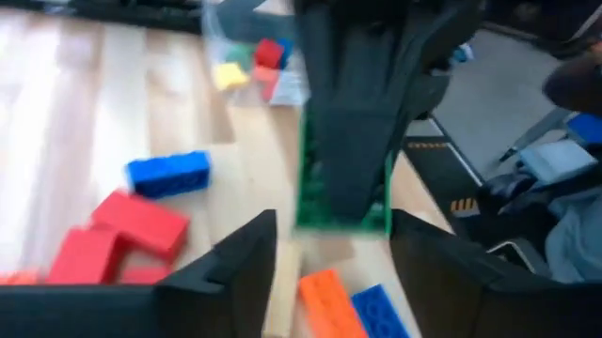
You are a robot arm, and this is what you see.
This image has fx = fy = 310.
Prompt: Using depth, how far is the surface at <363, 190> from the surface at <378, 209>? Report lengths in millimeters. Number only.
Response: 10

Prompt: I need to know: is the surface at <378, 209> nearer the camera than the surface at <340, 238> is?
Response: Yes.

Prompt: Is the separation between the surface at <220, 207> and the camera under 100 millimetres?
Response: No.

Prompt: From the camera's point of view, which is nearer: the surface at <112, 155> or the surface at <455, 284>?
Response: surface at <455, 284>

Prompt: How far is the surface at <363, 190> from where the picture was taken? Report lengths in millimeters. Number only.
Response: 98

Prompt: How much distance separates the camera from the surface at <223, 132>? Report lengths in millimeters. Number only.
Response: 340

